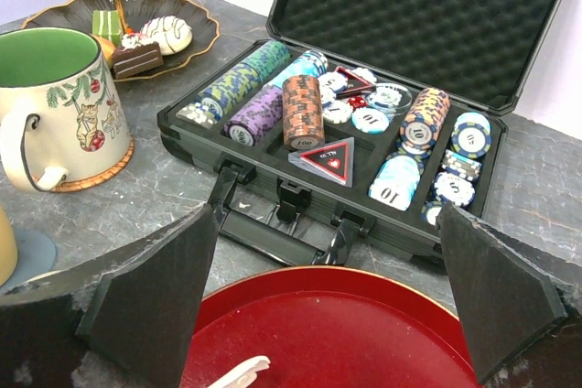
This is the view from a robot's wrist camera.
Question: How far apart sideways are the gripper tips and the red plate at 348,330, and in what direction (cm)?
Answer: 1.5 cm to the right to line up with the red plate at 348,330.

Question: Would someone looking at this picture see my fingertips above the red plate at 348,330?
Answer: Yes.

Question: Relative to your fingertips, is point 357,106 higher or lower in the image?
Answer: In the image, point 357,106 appears higher than the fingertips.

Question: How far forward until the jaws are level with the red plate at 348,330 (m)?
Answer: Roughly 0.017 m.

